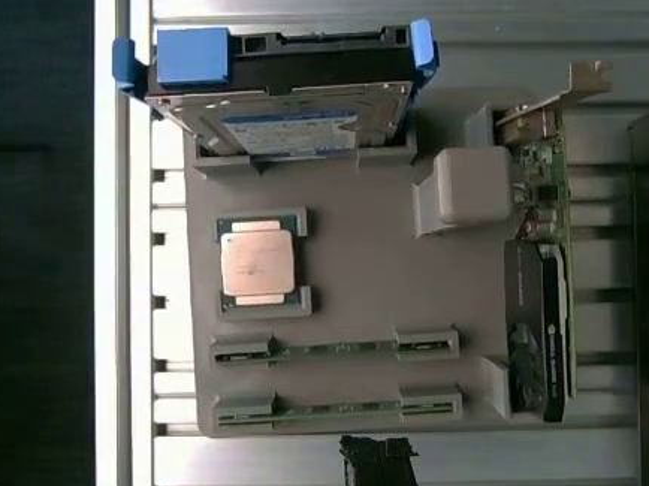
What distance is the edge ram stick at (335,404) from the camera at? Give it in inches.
14.2 in
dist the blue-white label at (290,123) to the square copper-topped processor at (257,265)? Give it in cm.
11.1 cm
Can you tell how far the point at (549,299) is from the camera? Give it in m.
0.285 m
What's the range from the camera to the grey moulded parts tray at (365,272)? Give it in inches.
14.2 in
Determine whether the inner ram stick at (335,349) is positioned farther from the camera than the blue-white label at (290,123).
Yes
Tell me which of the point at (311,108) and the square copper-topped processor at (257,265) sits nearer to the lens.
The point at (311,108)
